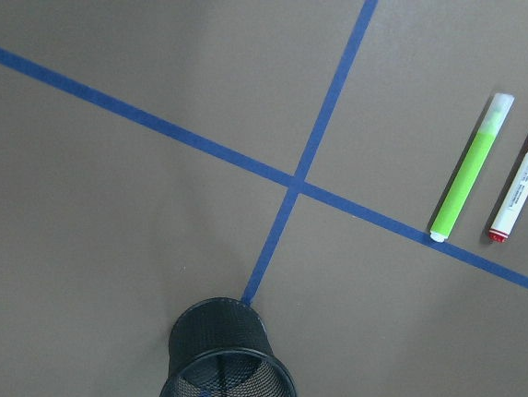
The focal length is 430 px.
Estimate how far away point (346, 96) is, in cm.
34.3
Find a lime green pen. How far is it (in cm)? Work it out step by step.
Position in the image: (461, 186)
Edges: (435, 240), (505, 94)
Apparent size = sqrt((505 - 435)**2 + (240 - 94)**2) = 162 px
True size ~ 13.5 cm
Distance from the camera = focal length * true size / apparent size = 430 * 13.5 / 162 = 35.8 cm
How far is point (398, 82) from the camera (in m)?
0.349
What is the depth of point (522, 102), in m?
0.371
